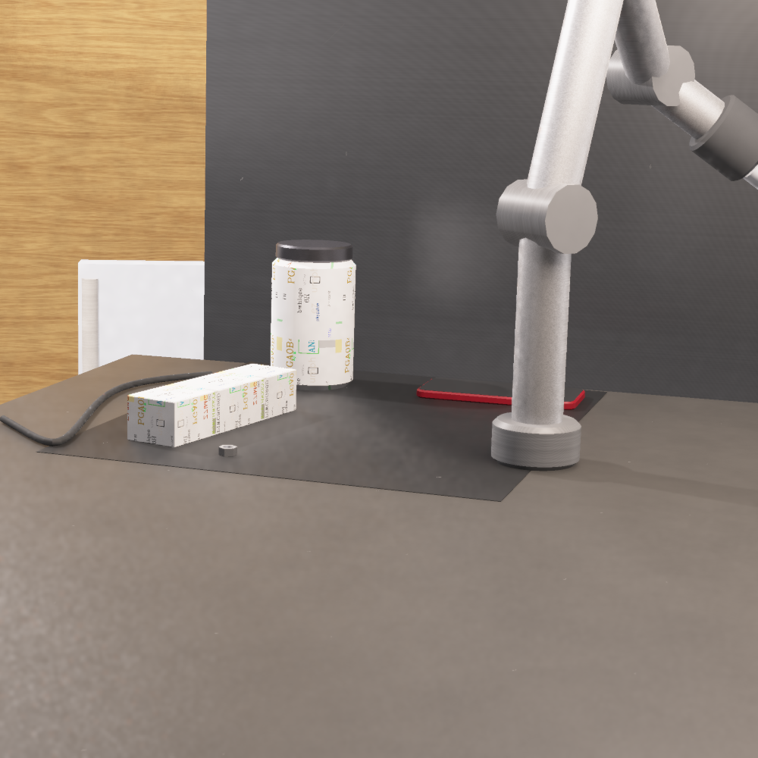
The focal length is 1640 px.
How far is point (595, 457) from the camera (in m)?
1.354
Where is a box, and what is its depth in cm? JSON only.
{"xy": [210, 405], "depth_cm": 137.9}
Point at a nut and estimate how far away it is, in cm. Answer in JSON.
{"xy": [227, 450], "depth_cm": 131.5}
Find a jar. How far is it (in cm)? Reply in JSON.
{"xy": [314, 312], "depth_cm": 157.7}
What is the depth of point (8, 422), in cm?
139.6
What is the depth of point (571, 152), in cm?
127.2
